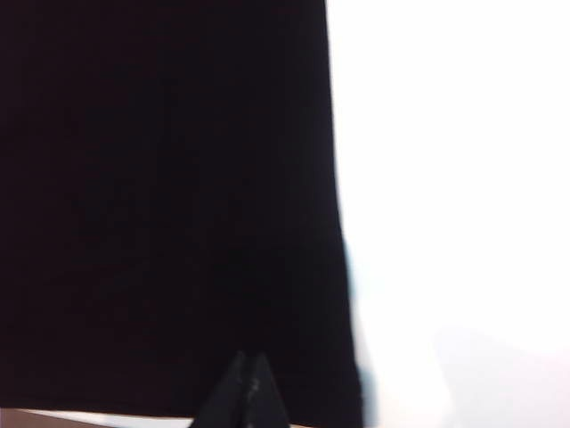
Please report the left/right offset of the shirt at (160, 195) from the gripper.
Answer:
0.069 m to the left to line up with the shirt at (160, 195).
how much further does the gripper need to advance to be level with the shirt at (160, 195)
Answer:
0.143 m forward.
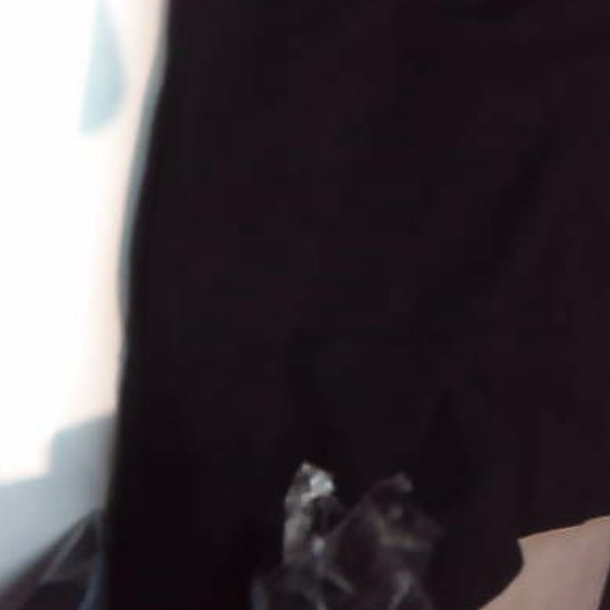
Please report the left/right offset of the shirt at (413, 199) from the gripper.
Answer:
0.042 m to the right to line up with the shirt at (413, 199).
how much further does the gripper need to advance to be level with the shirt at (413, 199)
Answer:
0.073 m forward.
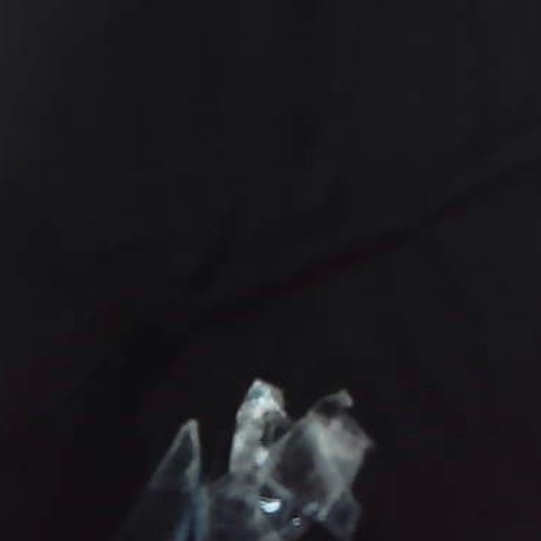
Please report the left/right offset of the black fabric at (303, 137) from the gripper.
Answer:
0.019 m to the right to line up with the black fabric at (303, 137).
how much further does the gripper need to advance to be level with the black fabric at (303, 137)
Answer:
0.139 m forward.
